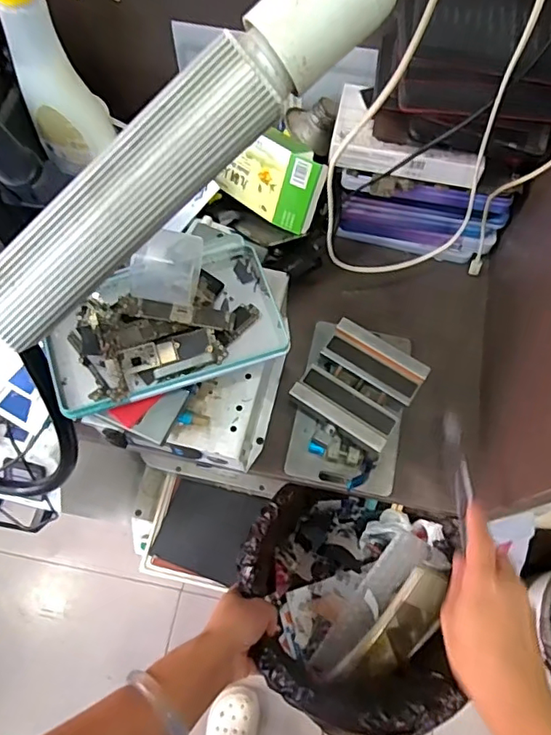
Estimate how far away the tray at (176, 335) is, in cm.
41.6
